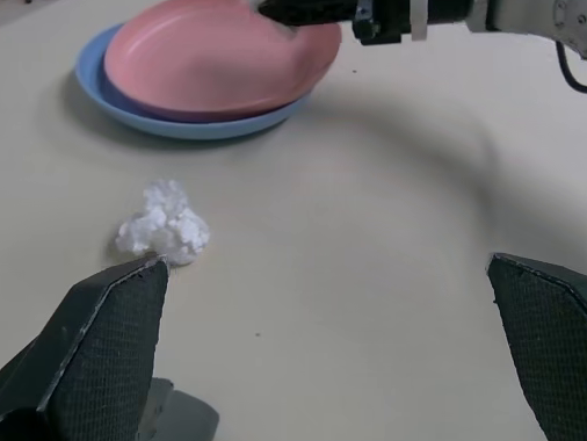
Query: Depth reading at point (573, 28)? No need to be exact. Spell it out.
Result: Two hundred sixty-three millimetres.
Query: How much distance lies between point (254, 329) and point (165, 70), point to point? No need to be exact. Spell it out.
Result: Two hundred sixty-three millimetres.
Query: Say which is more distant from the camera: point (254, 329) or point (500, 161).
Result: Point (500, 161).
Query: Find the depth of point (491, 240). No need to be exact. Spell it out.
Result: Two hundred eighty-eight millimetres.
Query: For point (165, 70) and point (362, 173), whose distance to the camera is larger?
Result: Point (165, 70).
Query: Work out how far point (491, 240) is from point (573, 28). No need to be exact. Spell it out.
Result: One hundred thirty millimetres.
